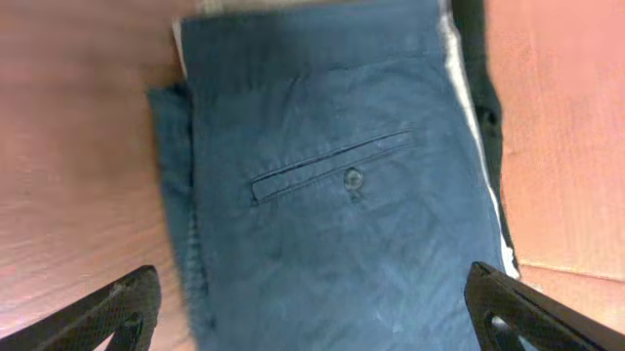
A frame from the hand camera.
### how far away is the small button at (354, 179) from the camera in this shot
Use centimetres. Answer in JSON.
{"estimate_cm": 22.7}

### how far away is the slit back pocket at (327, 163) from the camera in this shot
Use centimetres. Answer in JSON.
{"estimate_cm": 21.7}

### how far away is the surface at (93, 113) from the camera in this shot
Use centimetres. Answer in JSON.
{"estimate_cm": 16.3}

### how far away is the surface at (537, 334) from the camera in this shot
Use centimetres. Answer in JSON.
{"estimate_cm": 6.5}

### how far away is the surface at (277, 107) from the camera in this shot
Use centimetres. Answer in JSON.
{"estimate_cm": 20.0}

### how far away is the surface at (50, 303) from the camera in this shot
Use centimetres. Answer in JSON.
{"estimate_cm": 15.0}

